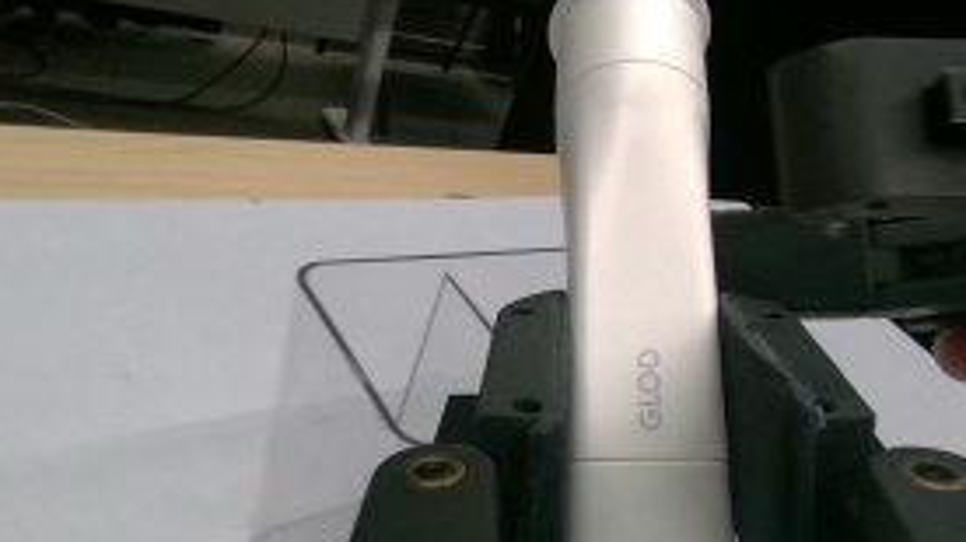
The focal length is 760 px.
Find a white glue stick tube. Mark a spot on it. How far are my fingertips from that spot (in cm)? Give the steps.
Where the fingertips would meet: at (656, 367), depth: about 11.2 cm
White glue stick tube: at (631, 22), depth: about 10.1 cm
Forward = object depth - fingertip depth = 10.1 - 11.2 = -1.1 cm
Right of the fingertips: about -0.4 cm
Down from the fingertips: about -4.6 cm
Straight-line distance = sqrt(forward^2 + right^2 + down^2) = sqrt((-1.1)^2 + (-0.4)^2 + (-4.6)^2) = 4.7 cm
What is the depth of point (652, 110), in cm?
9.9
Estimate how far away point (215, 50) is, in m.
1.877
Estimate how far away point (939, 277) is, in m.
0.160
